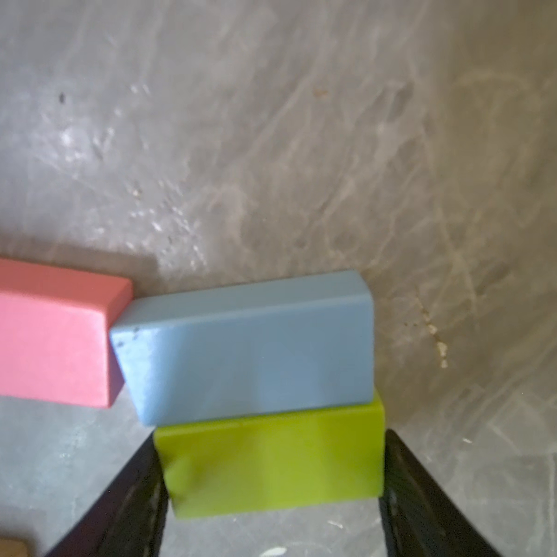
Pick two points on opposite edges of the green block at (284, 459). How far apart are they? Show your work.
Physical span ≈ 5.9 cm
Edge pixels: (164, 478), (384, 445)
Apparent span = sqrt((384 - 164)^2 + (478 - 445)^2) = 222 px
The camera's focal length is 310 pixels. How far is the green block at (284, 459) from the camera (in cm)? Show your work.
Distance = focal length * physical span / apparent span = 310 * 5.9 / 222 = 8.2 cm
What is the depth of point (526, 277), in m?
0.09
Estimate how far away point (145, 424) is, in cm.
8.0
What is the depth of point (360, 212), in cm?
7.8
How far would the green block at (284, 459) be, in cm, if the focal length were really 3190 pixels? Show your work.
Distance = focal length * physical span / apparent span = 3190 * 5.9 / 222 = 84.8 cm
